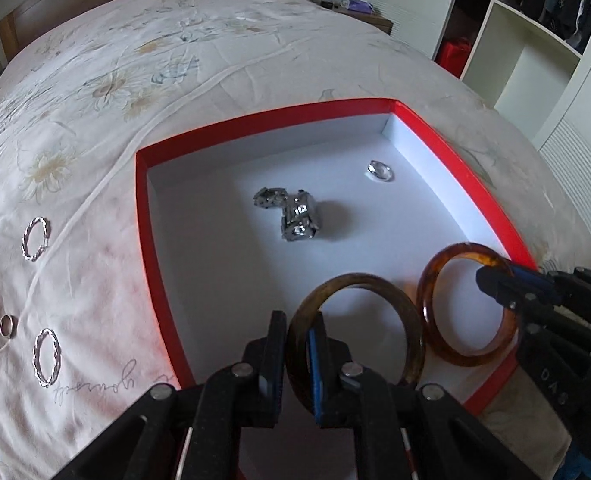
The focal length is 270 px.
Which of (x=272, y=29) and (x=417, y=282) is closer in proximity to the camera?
(x=417, y=282)

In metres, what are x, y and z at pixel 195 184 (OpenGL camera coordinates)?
(-0.066, 0.037, -0.164)

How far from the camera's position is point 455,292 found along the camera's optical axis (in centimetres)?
14.6

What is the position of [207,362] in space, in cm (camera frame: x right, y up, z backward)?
(-4.2, -5.8, -11.3)

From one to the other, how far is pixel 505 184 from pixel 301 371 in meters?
0.254

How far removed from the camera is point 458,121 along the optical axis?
0.242 metres

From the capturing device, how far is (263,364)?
0.079m

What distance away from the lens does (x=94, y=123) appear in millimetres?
201

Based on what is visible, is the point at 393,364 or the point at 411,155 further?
the point at 411,155

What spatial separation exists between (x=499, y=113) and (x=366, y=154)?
29.4cm

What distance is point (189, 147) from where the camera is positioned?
0.148 meters

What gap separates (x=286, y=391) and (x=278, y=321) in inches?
1.47

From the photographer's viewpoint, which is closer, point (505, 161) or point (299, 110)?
point (299, 110)

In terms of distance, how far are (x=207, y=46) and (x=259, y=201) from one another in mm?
344

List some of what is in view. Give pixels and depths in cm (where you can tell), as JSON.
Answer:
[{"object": "floral bedsheet", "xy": [98, 89], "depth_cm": 24.6}, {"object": "dark brown translucent bangle", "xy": [404, 304]}]

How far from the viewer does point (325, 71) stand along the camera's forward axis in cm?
26.6

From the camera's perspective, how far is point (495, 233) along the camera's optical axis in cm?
14.8

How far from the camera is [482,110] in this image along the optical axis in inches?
10.68
